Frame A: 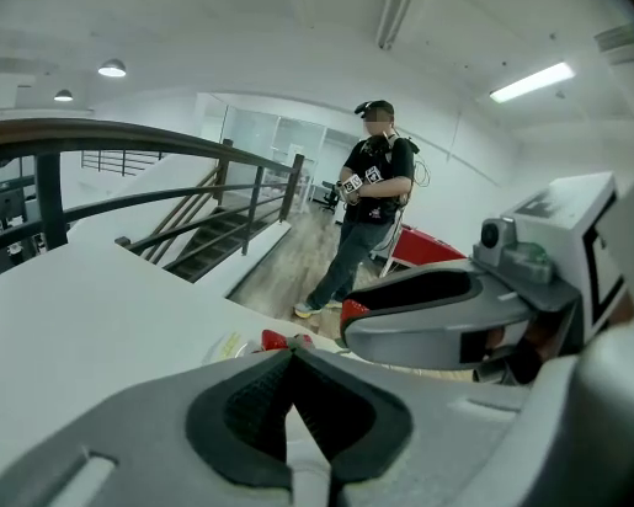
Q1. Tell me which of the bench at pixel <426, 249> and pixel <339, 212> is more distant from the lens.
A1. pixel <339, 212>

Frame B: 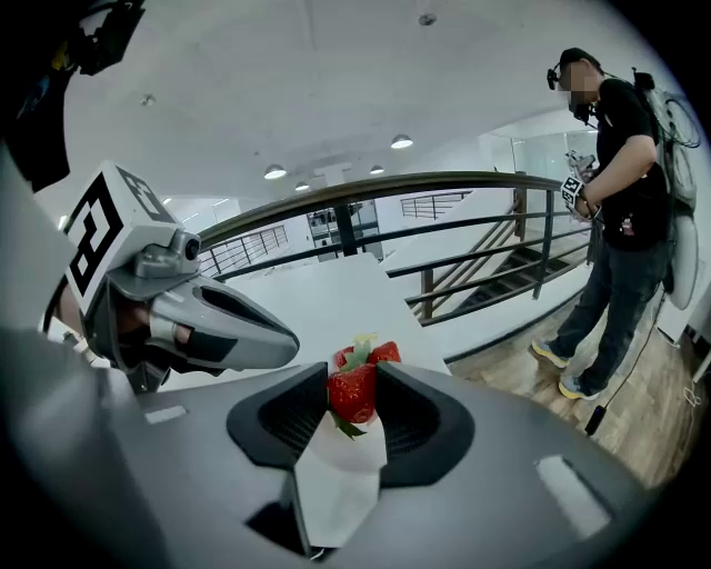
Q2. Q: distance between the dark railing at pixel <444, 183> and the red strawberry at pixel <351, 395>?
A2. 0.81 metres

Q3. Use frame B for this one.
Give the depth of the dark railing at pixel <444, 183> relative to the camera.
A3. 0.61 metres

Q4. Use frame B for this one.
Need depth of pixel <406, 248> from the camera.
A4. 2.34 metres

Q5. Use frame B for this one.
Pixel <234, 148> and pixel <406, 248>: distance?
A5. 4.62 metres

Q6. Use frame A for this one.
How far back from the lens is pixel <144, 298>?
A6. 0.20 metres

